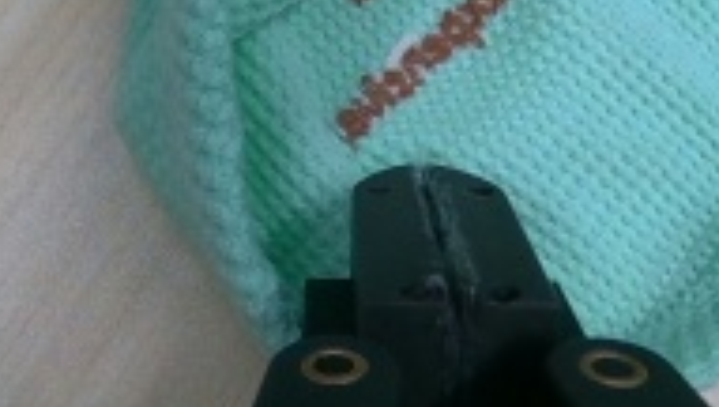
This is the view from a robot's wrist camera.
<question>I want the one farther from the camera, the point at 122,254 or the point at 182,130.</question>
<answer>point at 122,254</answer>
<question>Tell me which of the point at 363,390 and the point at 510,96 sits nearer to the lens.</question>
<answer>point at 363,390</answer>
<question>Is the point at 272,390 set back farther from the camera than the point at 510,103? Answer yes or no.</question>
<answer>no</answer>
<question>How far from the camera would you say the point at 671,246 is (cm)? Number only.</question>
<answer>10.5</answer>
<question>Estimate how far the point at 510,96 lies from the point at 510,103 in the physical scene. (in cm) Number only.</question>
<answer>0.1</answer>
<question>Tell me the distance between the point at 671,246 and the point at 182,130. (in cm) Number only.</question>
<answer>6.3</answer>
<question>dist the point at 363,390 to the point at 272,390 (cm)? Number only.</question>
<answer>0.7</answer>
